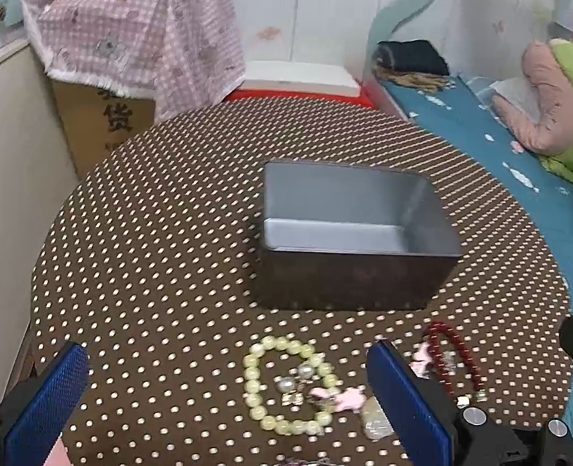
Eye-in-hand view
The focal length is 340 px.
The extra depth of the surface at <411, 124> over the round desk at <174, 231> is 0.204m.
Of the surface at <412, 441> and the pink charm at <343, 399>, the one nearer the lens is the surface at <412, 441>.
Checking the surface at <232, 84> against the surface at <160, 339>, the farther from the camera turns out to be the surface at <232, 84>.
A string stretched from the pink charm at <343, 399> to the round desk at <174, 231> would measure 0.203m.
